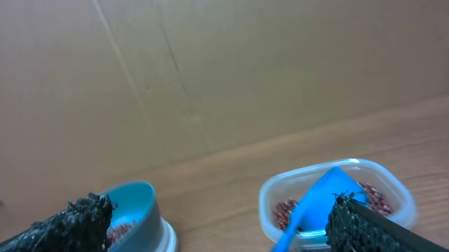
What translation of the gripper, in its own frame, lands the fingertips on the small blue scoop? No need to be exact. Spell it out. Nine centimetres to the right, then eleven centimetres down, then eleven centimetres forward
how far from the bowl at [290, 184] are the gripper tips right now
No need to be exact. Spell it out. Twenty-five centimetres
